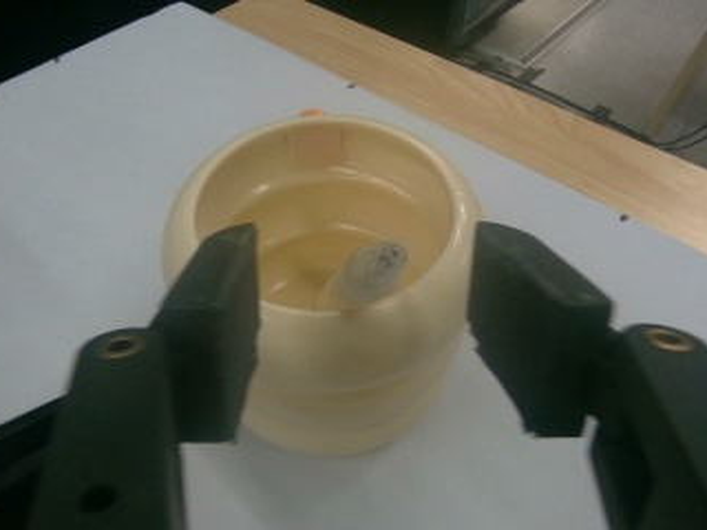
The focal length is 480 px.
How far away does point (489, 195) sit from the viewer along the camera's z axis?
0.960 feet

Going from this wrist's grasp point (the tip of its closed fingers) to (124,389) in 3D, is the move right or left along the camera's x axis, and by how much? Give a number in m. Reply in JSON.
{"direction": "left", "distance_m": 0.033}

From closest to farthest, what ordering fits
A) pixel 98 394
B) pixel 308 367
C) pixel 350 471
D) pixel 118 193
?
pixel 98 394 < pixel 308 367 < pixel 350 471 < pixel 118 193

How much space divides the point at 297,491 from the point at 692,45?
263.3 centimetres

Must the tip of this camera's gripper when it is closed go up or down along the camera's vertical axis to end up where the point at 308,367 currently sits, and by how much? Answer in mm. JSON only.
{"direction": "down", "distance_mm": 21}

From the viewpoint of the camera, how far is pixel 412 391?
160 millimetres

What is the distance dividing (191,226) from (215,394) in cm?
7.7

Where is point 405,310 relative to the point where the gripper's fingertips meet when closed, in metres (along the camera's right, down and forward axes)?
(0.010, 0.006, 0.017)

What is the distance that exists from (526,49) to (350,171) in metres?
2.197

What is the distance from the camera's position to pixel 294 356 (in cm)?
12.6

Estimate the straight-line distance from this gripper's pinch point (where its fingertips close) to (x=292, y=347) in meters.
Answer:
0.028

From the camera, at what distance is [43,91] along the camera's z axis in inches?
13.52

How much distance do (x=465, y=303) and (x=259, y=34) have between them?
1.275ft

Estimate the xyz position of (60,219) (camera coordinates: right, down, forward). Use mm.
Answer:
(-169, -26, 269)

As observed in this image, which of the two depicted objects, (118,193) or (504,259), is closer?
(504,259)

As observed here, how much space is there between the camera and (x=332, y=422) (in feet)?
0.534

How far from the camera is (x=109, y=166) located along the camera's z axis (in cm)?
29.7

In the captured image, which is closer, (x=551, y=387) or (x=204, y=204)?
(x=551, y=387)

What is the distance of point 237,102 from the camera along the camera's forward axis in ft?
1.118

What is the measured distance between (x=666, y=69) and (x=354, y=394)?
2394 mm

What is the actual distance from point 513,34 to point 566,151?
2.087 metres

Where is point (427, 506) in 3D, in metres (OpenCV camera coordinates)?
(0.029, 0.095, 0.189)

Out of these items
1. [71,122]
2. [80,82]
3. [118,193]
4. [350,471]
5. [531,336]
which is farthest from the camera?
[80,82]

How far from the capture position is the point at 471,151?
31.6cm

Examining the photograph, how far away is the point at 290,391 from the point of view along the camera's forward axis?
0.460 feet

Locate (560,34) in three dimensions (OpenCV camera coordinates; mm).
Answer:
(909, -1019, 2151)

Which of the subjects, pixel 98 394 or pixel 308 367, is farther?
pixel 308 367
